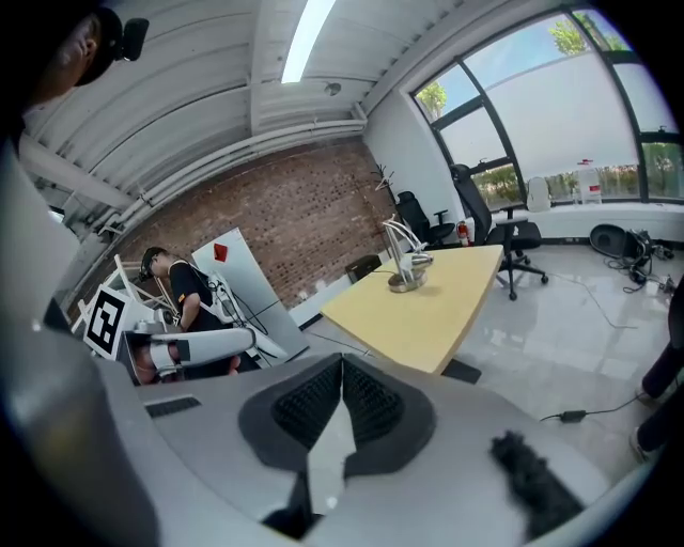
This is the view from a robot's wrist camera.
- the spot at pixel <215, 264> observed depth (m): 1.3
- farther from lens, the spot at pixel <320, 286> or the spot at pixel <467, 252>: spot at pixel <320, 286>
- depth to the spot at pixel <300, 280> (m): 2.3
- estimated depth of the spot at pixel <369, 222> (m): 2.7
- the spot at pixel <436, 138> z-depth (m): 1.8
- lens-to-spot at pixel <361, 142> distance (m): 2.6
